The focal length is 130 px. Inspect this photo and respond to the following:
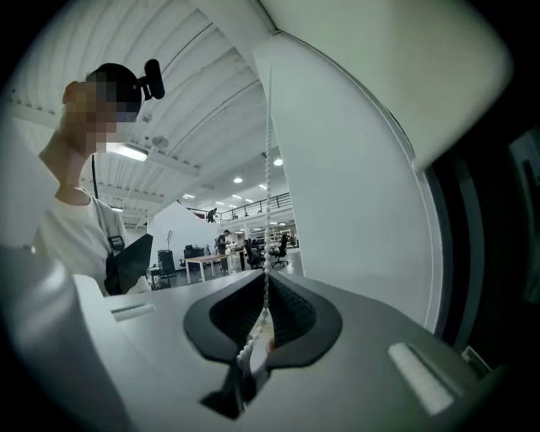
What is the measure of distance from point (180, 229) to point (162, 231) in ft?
2.205

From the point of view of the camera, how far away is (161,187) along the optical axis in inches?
94.17

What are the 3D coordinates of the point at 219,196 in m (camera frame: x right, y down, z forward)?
(-1.888, -0.604, 4.523)

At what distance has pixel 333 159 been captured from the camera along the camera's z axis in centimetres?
18.4

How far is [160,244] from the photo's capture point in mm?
3462

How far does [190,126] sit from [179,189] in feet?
5.165

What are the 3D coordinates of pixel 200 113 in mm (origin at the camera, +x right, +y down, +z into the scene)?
(-804, -1134, 1130)

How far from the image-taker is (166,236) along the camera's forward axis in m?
3.664

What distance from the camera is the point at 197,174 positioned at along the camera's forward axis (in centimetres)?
211.9

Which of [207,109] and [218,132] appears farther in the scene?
[218,132]

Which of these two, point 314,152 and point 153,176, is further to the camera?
point 153,176

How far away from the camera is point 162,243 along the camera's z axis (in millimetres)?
3514

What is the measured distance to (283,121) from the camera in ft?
0.761

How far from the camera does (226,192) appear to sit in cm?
448.3

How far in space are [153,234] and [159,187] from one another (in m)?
2.097

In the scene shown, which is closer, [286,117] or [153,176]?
[286,117]

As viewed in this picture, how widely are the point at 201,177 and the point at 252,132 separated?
1204 mm

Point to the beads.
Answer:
[267,169]
